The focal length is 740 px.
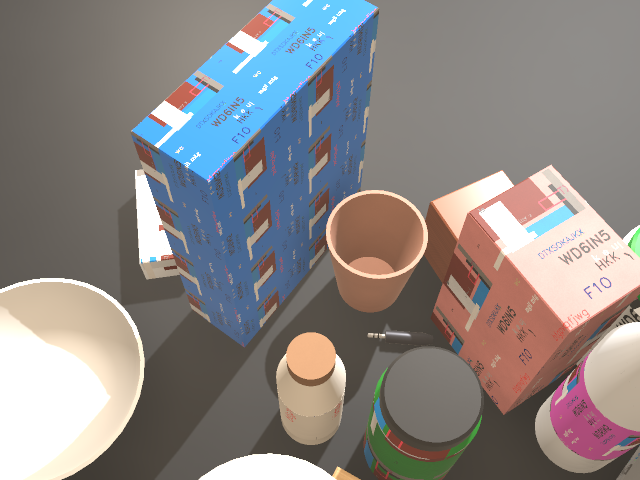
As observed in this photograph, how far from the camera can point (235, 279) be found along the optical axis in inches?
19.16

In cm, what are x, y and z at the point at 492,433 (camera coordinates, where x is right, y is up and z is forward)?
(12.8, -14.4, 55.3)

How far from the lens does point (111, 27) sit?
74.9 centimetres

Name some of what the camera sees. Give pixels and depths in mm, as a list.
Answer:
- cup (374,247): 609 mm
- bowl (63,376): 567 mm

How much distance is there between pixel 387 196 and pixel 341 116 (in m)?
0.09

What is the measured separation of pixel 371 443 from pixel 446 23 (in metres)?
0.45

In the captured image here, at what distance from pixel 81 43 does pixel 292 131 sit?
0.40 m

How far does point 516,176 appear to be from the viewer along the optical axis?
0.67m

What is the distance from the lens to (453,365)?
17.40 inches

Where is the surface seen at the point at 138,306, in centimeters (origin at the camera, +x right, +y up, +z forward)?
(-14.6, -5.4, 60.1)

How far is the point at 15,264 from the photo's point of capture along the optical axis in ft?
2.03

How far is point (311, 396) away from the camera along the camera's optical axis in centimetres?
46.2

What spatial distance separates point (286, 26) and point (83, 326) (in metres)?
0.29

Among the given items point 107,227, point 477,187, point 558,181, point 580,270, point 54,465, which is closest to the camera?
point 580,270

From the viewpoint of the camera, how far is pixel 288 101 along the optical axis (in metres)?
0.41

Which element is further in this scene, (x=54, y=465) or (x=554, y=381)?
(x=554, y=381)

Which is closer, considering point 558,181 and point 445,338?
point 558,181

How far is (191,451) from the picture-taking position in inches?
21.45
